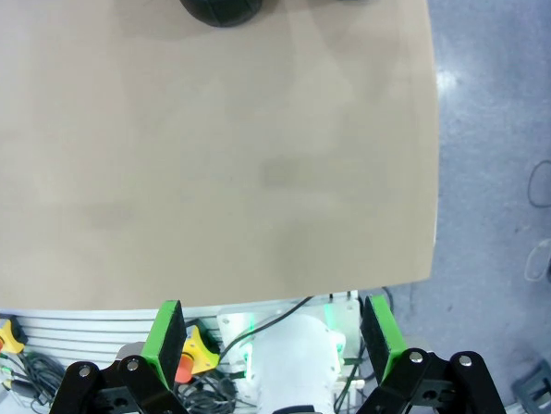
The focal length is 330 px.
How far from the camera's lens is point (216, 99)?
298mm

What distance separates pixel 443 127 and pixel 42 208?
1282mm

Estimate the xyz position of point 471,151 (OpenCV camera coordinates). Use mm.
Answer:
(795, -226, 1195)

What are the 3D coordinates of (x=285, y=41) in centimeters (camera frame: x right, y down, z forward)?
(0.9, -15.0, 27.9)

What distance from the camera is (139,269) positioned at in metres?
0.365

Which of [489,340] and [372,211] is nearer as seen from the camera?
[372,211]

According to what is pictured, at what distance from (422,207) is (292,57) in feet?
0.665

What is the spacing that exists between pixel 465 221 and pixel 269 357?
1183mm

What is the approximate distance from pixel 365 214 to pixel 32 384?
915 millimetres

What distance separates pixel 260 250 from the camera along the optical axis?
0.356 metres

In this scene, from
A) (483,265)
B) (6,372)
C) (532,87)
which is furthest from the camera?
(483,265)

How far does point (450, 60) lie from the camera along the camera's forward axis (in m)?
1.071

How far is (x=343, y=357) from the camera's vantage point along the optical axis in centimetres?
55.5

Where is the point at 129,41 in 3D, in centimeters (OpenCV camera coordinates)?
(-13.9, -15.9, 27.5)

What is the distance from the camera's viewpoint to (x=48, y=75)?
11.07 inches

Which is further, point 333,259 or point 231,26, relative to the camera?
point 333,259

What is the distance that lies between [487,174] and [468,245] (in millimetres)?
334

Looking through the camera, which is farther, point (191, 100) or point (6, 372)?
point (6, 372)

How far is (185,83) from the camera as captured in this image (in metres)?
0.292

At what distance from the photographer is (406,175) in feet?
1.068

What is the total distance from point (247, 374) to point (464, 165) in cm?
117.1

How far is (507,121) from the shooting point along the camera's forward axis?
114.6cm

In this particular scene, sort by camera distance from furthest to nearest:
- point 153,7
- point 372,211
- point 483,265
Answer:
1. point 483,265
2. point 372,211
3. point 153,7
